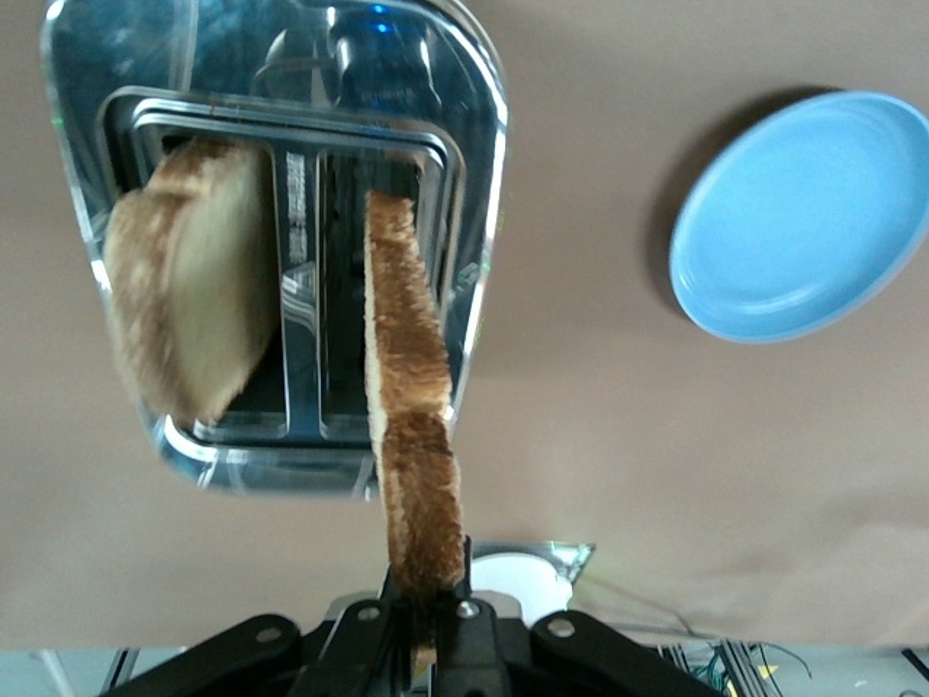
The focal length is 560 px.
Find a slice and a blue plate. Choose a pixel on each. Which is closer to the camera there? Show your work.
Slice: at (192, 240), depth ≈ 18.0 cm
Blue plate: at (801, 221), depth ≈ 42.9 cm
Depths: 18.0 < 42.9
Closer to the camera: slice
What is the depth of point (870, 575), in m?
0.81
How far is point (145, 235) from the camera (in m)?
0.17
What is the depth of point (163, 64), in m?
0.17
